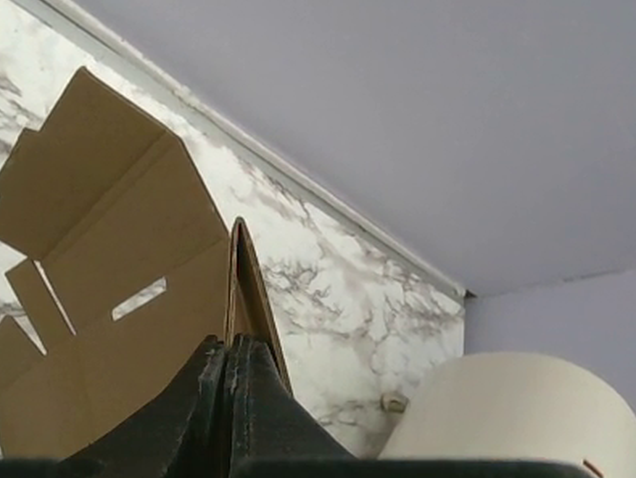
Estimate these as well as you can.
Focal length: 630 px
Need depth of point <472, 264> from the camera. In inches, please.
35.0 in.

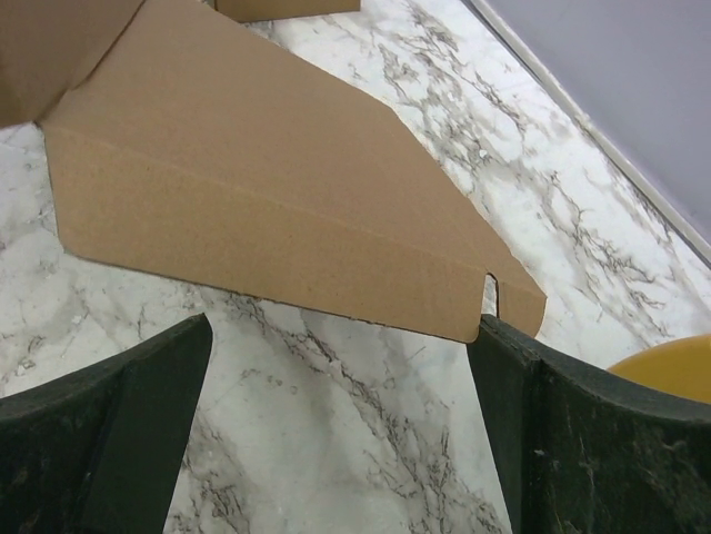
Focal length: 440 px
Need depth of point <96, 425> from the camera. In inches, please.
3.3 in.

